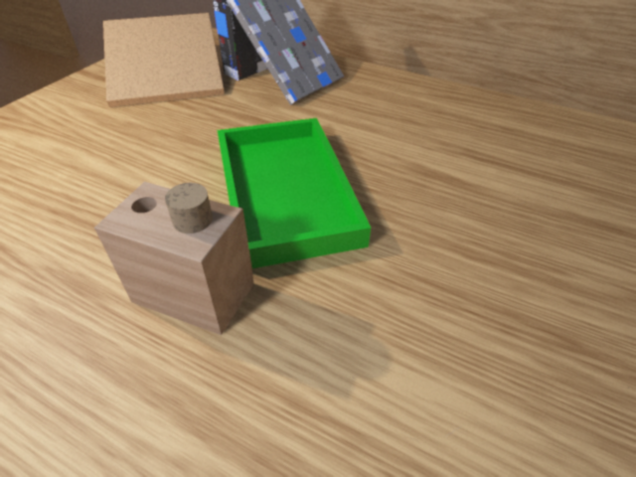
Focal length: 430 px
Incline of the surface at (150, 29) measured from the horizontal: 18 degrees
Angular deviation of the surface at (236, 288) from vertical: 0 degrees
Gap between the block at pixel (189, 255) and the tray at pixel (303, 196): 8 millimetres
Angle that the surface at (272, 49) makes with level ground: 44 degrees
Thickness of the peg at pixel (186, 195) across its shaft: 25 millimetres
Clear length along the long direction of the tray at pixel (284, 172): 165 millimetres
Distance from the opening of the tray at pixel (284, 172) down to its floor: 17 millimetres
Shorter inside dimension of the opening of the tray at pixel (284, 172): 95 millimetres
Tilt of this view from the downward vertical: 45 degrees
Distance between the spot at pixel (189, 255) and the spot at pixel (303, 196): 171 millimetres
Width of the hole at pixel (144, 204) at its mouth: 17 millimetres
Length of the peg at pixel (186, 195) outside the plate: 20 millimetres
